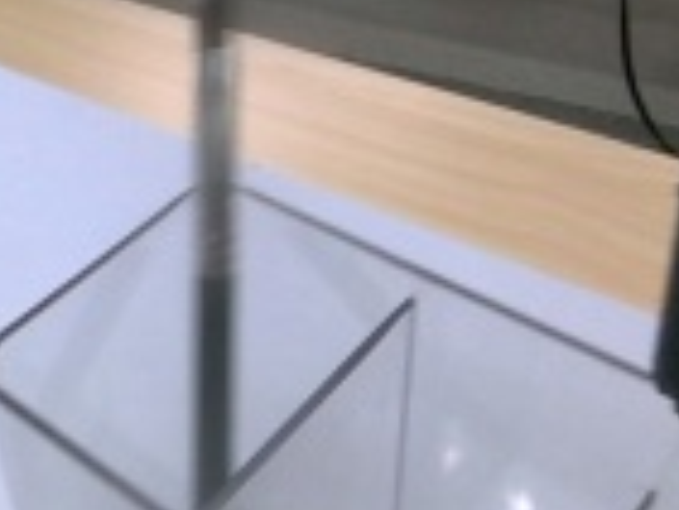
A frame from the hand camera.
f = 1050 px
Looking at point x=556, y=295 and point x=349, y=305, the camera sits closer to point x=349, y=305.
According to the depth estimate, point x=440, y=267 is 12.7 inches from the camera.
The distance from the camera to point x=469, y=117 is 16.5 inches.
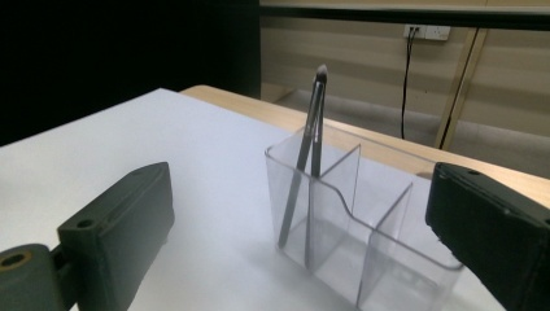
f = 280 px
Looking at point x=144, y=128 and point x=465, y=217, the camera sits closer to point x=465, y=217.
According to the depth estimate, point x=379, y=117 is 69.4 inches from the camera.
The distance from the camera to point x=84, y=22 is 31.6 inches.
